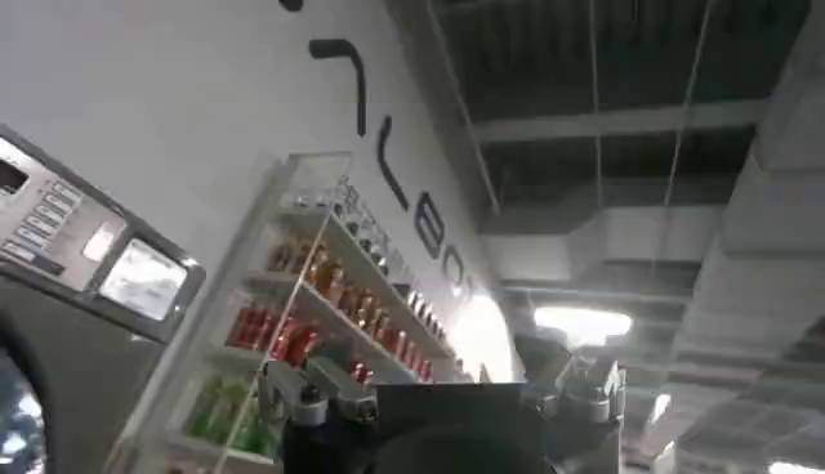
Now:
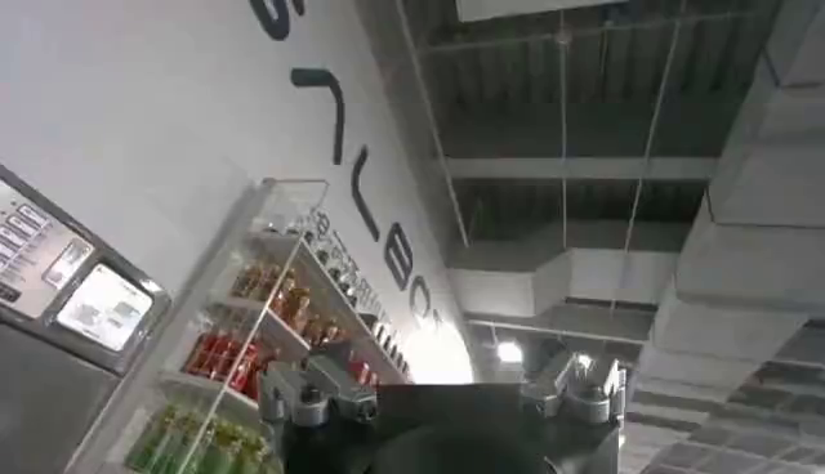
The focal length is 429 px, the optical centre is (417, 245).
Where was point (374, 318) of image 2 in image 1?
[408, 287]
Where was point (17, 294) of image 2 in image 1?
[61, 268]
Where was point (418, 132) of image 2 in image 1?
[442, 97]
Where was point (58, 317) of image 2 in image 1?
[101, 290]
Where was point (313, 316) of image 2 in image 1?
[347, 287]
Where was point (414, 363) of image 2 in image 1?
[450, 331]
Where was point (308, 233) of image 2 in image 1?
[337, 206]
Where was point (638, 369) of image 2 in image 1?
[682, 328]
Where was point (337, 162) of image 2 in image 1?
[361, 134]
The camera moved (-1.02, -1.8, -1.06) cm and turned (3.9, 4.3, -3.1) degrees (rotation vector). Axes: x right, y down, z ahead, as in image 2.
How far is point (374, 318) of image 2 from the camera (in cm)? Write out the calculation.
Match in image 1: (408, 287)
Lens distortion: small
Corrected for the turn = (408, 287) rotated by (-3.9, -4.3, 3.1) degrees = (372, 316)
Parallax in x = 372 - 374 = -2 px, too small to triangulate
Estimated depth: about 280.6 cm
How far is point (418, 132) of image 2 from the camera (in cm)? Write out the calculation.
Match in image 1: (442, 97)
Lens distortion: small
Corrected for the turn = (442, 97) rotated by (-3.9, -4.3, 3.1) degrees = (417, 130)
Parallax in y = 130 - 132 = -2 px, too small to triangulate
Estimated depth: about 398.3 cm
